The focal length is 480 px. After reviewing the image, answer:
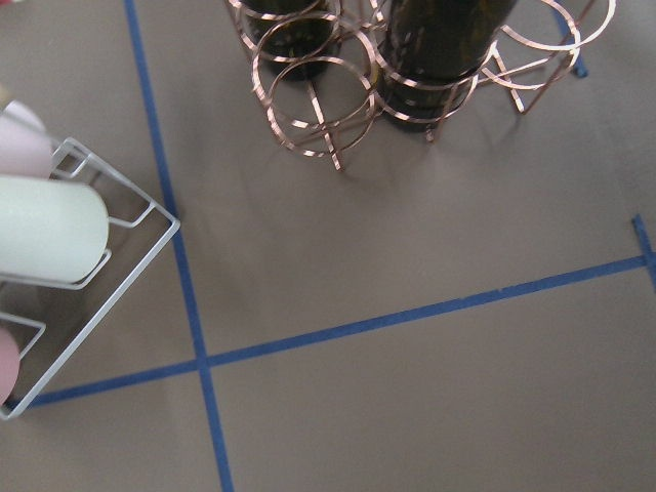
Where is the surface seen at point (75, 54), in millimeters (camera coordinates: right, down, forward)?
(-247, -189, 463)

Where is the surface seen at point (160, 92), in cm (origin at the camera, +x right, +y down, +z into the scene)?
(-16.0, -14.9, 45.3)

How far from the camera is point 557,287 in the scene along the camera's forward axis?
41.3 cm

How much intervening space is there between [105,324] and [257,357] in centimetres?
14.0

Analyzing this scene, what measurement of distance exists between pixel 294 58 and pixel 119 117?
0.179m

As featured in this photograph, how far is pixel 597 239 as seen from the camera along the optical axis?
16.42 inches

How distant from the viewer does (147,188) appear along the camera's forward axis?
44.0cm

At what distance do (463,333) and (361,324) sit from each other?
0.088 meters

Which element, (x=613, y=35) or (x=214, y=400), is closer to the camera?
(x=214, y=400)

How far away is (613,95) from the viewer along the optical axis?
1.429 ft

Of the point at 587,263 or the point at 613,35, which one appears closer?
the point at 587,263

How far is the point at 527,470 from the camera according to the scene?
0.392 m

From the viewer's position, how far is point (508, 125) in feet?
1.428

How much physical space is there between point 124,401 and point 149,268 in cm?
11.7

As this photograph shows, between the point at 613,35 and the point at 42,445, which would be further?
the point at 613,35

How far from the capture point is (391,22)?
315 millimetres

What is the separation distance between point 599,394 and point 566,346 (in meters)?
0.046

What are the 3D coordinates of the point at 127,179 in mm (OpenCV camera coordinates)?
(-181, -62, 430)

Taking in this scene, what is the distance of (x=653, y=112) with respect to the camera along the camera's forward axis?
0.432 meters

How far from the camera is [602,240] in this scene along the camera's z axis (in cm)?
41.7

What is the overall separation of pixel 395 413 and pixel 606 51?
0.383m
